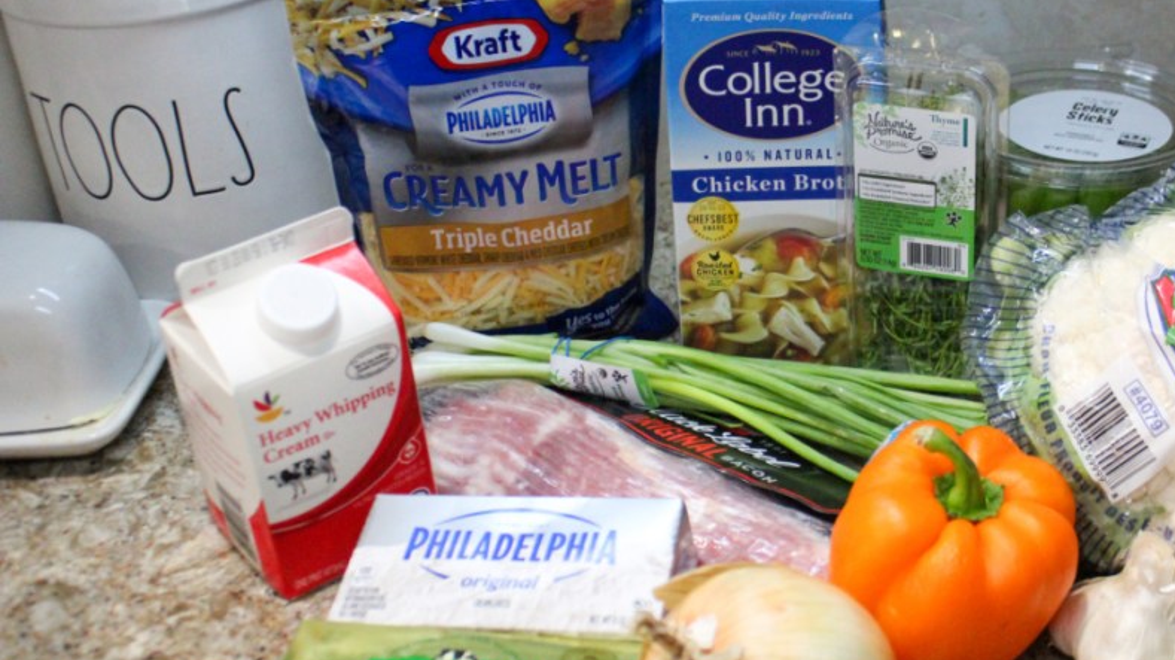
**Sanity check: how long is the cream cheese box seen at <513, 562> really?**
13.6cm.

**Compute the depth of the chicken broth carton seen at <763, 140> in camera coordinates.**
99.6cm.

